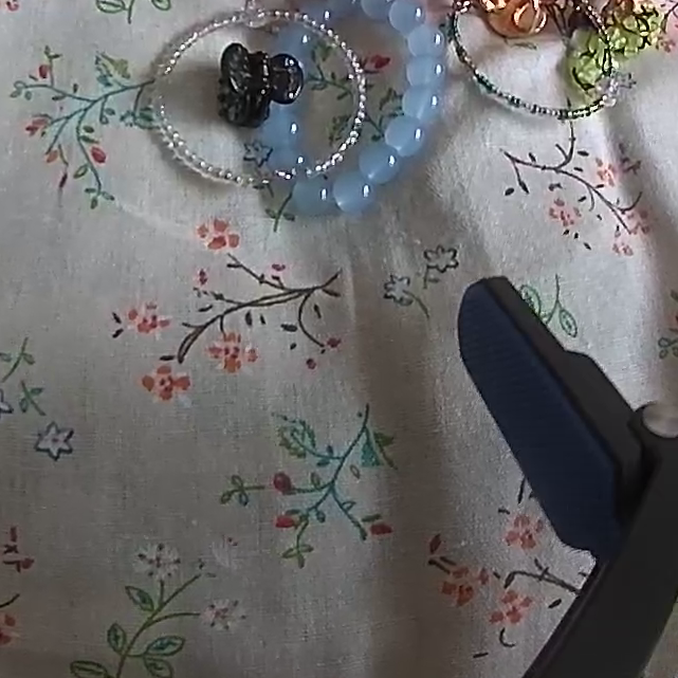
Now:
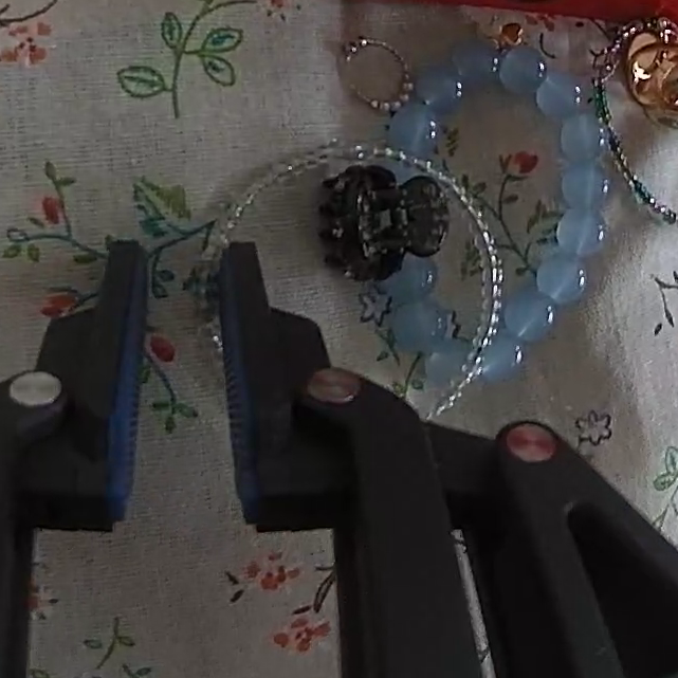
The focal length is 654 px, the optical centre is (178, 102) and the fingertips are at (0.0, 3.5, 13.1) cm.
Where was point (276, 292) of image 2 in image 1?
[181, 128]
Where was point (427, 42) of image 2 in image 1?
out of view
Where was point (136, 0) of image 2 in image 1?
out of view
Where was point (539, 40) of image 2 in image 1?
out of view
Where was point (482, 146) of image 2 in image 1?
[348, 53]
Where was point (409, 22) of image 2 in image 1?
out of view
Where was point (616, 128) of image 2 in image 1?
[467, 44]
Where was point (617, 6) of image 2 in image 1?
out of view
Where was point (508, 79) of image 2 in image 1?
[367, 7]
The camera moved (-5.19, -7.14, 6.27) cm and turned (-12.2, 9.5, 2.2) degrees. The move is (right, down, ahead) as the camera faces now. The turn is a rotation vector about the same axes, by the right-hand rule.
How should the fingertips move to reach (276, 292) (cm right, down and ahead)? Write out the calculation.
Same point in image 1: (181, 128)
Lens distortion: small
Without the rotation = (181, 128) rotated by (12.2, -9.5, -2.2) degrees = (69, -11)
Parallax in y = -11 − 292 = -303 px
Pixels from centre = -11 − 102 = -113 px
Depth = (focal length × move down − pixels from centre × move ahead) ÷ parallax = (654 × (-7.14) − (-113) × 6.27) ÷ (-303) = (-4669.56 − (-708.51)) ÷ (-303) = -3961.05 ÷ (-303) = 13.1 cm
Right of the camera = (x − centre x) × depth ÷ focal length = (276 − 178) × 13.1 ÷ 654 = 2.0 cm
Down from the camera = (y − centre y) × depth ÷ focal length = (292 − 102) × 13.1 ÷ 654 = 3.8 cm
Offset = (right, down, depth) − fingertips = (2.0, 3.8, 13.1) − (0.0, 3.5, 13.1) = (2.0, 0.3, 0.0) cm
Is that point where the fingertips would close? maybe
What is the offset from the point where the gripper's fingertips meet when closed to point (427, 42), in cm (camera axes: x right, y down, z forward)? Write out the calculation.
Same point in image 1: out of view, so can't triangulate
Estimated depth ≈ 14.7 cm
Right of the camera ≈ 5.9 cm
Down from the camera ≈ -1.4 cm
Offset = (right, down, depth) − fingertips = (5.9, -1.4, 14.7) − (0.0, 3.5, 13.1) = (5.9, -4.9, 1.6) cm
Is that point where the fingertips would close? no
